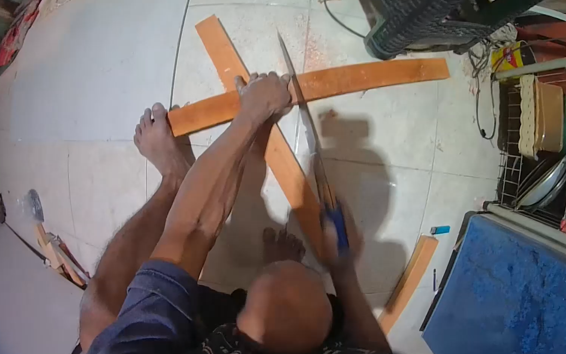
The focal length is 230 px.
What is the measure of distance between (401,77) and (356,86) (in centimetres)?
13.4

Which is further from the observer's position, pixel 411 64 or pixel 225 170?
pixel 411 64

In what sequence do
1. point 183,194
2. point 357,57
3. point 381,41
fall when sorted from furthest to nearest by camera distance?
point 357,57, point 381,41, point 183,194

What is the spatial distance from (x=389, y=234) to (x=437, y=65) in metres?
0.50

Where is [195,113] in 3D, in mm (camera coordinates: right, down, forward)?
(-194, -139, 472)

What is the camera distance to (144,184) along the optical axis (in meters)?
0.56

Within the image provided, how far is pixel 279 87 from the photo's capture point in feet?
1.45

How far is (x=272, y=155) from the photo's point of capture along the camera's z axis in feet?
1.71

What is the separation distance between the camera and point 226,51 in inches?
19.06

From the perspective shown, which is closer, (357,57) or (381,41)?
(381,41)

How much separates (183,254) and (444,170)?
2.239ft

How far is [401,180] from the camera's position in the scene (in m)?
0.57

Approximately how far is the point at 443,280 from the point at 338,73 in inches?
29.92

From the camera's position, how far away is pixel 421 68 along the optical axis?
482mm

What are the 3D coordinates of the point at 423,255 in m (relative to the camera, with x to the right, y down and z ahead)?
(0.410, 0.238, 0.563)

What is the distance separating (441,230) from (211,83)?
78.8 cm

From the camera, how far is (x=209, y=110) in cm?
47.4

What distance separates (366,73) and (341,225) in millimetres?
347

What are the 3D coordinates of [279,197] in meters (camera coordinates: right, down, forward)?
(-0.009, 0.052, 0.577)

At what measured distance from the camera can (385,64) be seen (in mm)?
470

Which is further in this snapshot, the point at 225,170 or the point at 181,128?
the point at 181,128

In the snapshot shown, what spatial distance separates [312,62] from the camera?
1.716 feet

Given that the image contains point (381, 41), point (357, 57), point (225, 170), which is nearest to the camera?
point (225, 170)
